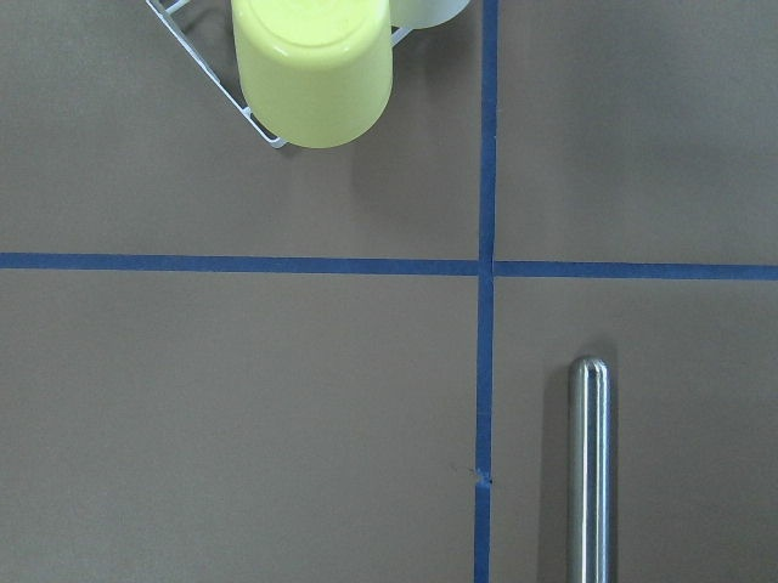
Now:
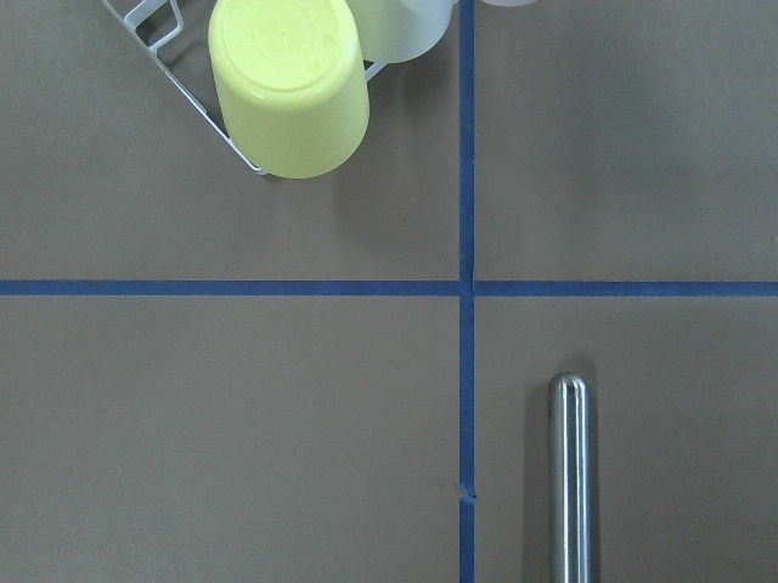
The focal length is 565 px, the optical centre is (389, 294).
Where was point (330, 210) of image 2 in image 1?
[346, 186]
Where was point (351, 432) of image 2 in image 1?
[365, 415]
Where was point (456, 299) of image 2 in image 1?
[475, 279]
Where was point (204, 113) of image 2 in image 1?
[218, 82]
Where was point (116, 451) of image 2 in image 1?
[123, 430]
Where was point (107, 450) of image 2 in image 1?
[115, 428]
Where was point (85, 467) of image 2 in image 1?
[92, 445]
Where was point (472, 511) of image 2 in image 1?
[488, 497]
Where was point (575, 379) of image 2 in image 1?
[597, 362]
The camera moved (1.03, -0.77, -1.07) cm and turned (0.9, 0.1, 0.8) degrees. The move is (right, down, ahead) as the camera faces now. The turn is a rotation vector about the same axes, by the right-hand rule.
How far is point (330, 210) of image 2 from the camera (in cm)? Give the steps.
In image 1: (346, 186)
Lens distortion: small
Without the rotation = (346, 186) rotated by (-0.9, -0.1, -0.8) degrees = (344, 196)
Disparity in x = 344 - 330 = 14 px
Pixels from centre = 344 - 389 = -45 px
Depth = (focal length * move right - pixels from centre * move ahead) / disparity = (565 * 1.03 - (-45) * (-1.07)) / 14 = (581.95 - 48.15) / 14 = 533.8 / 14 = 38.1 cm
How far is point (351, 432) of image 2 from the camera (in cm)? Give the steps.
In image 1: (365, 415)
Lens distortion: small
Without the rotation = (365, 415) rotated by (-0.9, -0.1, -0.8) degrees = (366, 425)
Disparity in x = 366 - 351 = 15 px
Pixels from centre = 366 - 389 = -23 px
Depth = (focal length * move right - pixels from centre * move ahead) / disparity = (565 * 1.03 - (-23) * (-1.07)) / 15 = (581.95 - 24.61) / 15 = 557.34 / 15 = 37.2 cm
